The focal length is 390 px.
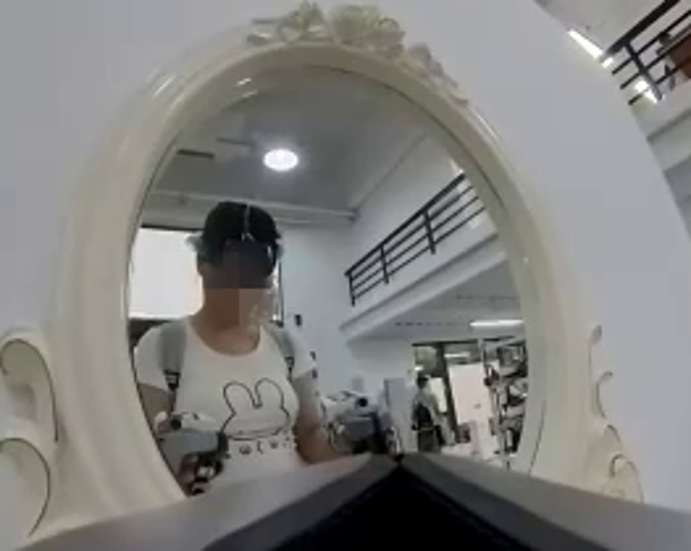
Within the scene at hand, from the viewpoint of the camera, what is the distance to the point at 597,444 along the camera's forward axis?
0.405 metres

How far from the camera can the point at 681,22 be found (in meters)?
2.216

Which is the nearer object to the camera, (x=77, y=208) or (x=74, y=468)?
(x=74, y=468)

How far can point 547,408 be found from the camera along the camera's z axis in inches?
16.58

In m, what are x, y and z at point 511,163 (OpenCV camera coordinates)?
(0.231, -0.157, 0.508)

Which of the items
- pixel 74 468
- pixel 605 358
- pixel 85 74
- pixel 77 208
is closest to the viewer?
pixel 74 468

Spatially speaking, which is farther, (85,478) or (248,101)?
(248,101)

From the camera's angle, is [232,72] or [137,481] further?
[232,72]

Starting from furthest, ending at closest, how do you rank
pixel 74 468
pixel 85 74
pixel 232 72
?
pixel 232 72 → pixel 85 74 → pixel 74 468

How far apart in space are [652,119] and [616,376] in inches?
127.37

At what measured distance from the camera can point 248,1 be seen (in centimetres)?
43.3

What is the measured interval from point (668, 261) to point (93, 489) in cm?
106.3

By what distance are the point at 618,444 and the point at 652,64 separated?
11.997 ft

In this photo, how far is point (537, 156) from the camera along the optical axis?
1.919 ft

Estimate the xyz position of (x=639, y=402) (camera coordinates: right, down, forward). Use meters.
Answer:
(0.430, 0.199, 0.480)

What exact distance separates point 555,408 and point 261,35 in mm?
549

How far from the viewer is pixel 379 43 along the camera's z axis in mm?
472

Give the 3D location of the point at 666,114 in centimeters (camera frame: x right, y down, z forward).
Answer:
(251.0, -127.6, 236.2)

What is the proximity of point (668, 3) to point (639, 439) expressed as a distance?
3.923m

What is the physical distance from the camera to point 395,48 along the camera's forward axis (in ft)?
1.573

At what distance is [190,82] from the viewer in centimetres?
34.8

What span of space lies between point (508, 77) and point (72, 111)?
27.47 inches

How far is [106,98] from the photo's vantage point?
0.320m
